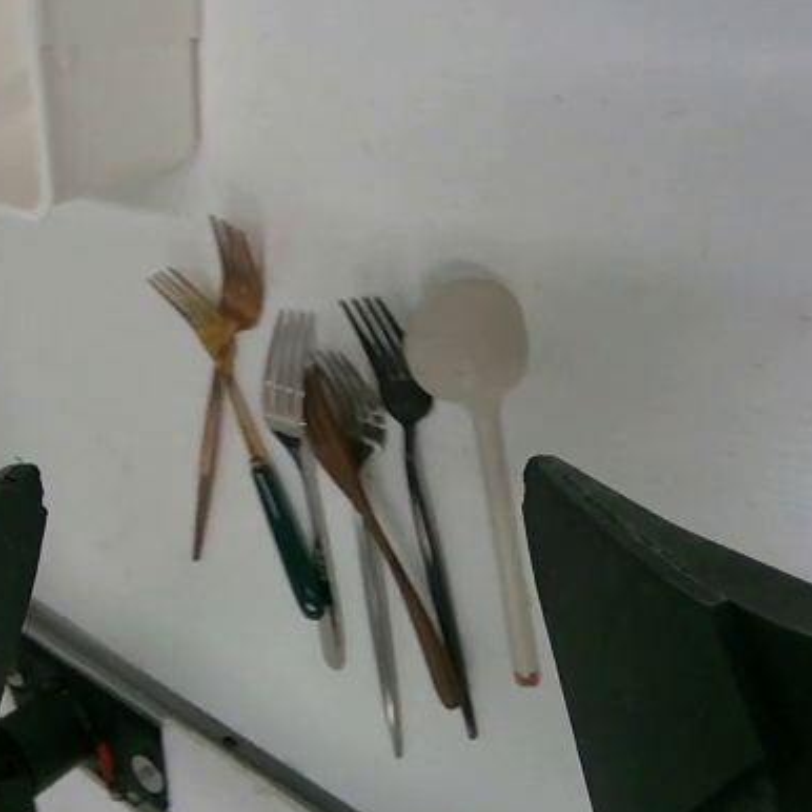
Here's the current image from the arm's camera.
TCP approach offset of the silver fork seen at column 295, row 327 - 18cm.
hand lateral shift for the white spoon seen at column 468, row 331 - Right by 7cm.
gap fingertips the copper fork seen at column 245, row 285 - 25cm.
the black fork seen at column 371, row 316 left/right of gripper - Right.
measured fingertip distance to the gold fork seen at column 215, row 331 - 27cm.
